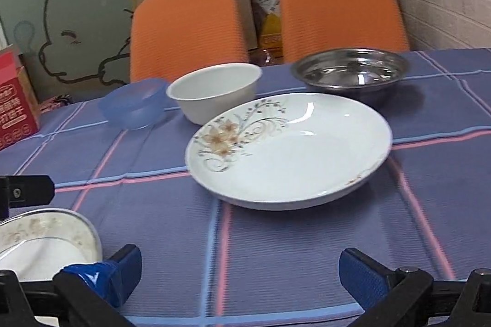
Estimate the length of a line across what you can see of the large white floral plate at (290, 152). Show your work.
Real size ≈ 17.4 cm
Edges: (185, 164), (392, 138)
Size in the image = √((392 - 185)² + (164 - 138)²) = 209 px
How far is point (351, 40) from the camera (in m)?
0.903
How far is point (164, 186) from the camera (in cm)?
31.8
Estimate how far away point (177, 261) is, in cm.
23.8
